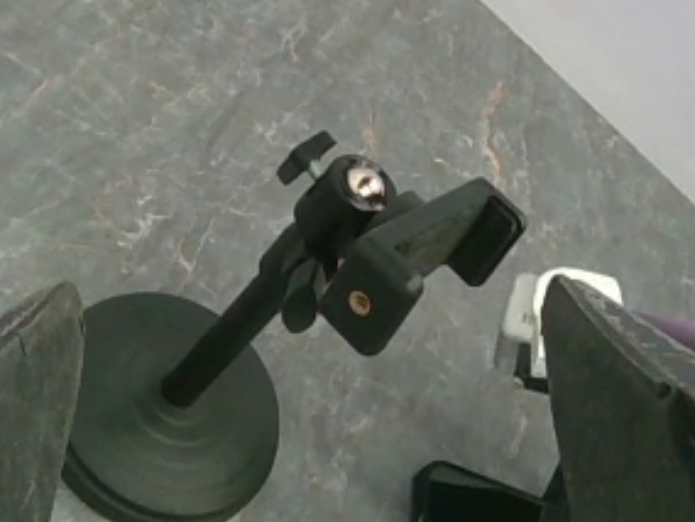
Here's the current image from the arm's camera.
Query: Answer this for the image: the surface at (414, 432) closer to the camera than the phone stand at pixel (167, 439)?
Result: no
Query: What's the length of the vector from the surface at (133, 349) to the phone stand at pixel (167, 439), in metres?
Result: Roughly 0.044 metres.
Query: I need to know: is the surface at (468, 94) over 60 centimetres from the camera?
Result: yes
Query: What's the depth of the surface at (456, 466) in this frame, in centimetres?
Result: The depth is 50.6 centimetres.
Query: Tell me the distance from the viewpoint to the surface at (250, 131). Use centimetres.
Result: Its depth is about 57.9 centimetres.
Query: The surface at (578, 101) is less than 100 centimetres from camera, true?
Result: yes
